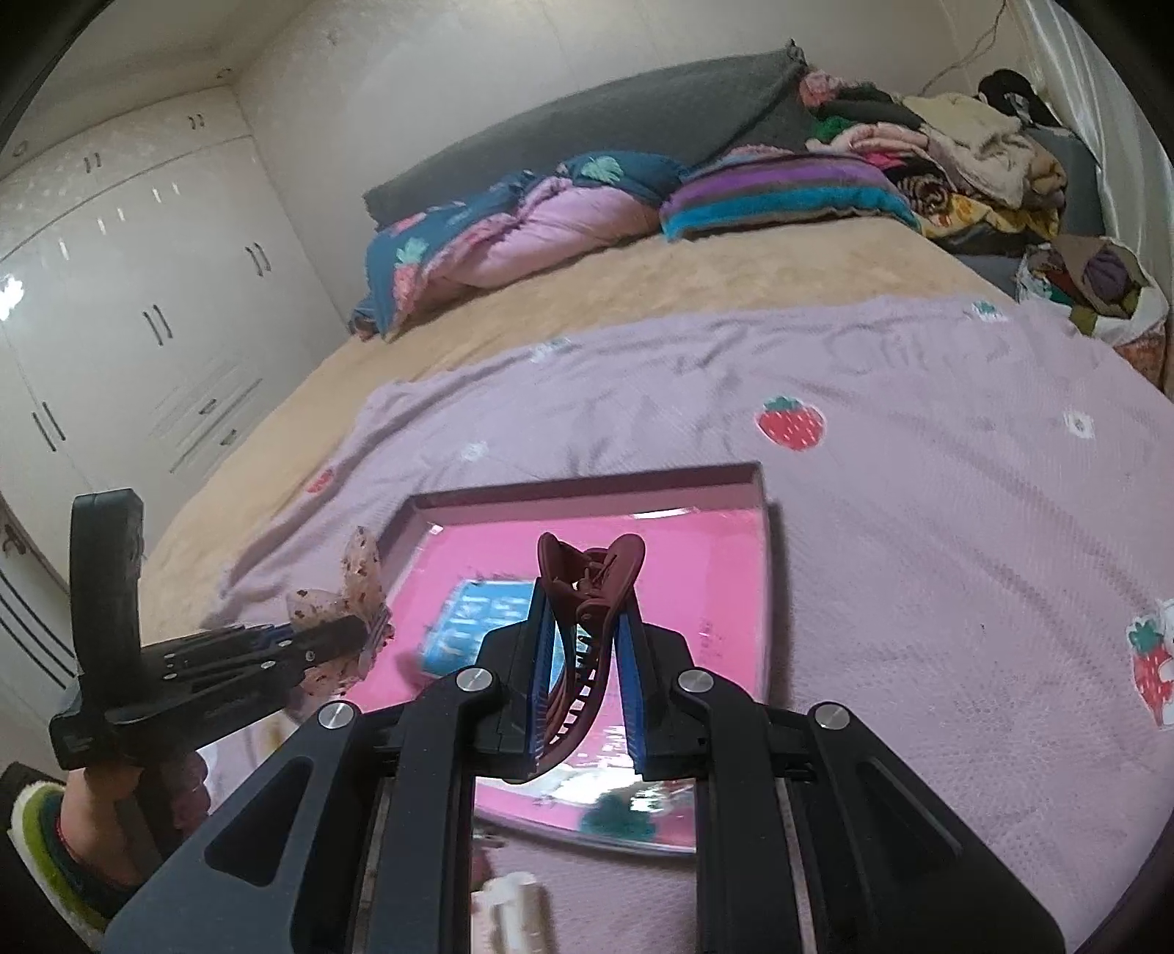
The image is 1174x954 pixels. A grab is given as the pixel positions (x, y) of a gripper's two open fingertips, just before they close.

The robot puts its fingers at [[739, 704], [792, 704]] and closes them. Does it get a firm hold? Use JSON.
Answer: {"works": false, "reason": "off_balance"}

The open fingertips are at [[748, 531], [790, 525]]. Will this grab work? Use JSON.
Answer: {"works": false, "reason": "off_balance"}

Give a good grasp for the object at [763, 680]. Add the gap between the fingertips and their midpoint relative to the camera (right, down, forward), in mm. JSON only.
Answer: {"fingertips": [[746, 611], [794, 609]], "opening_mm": 26, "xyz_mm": [100, 69, 219]}

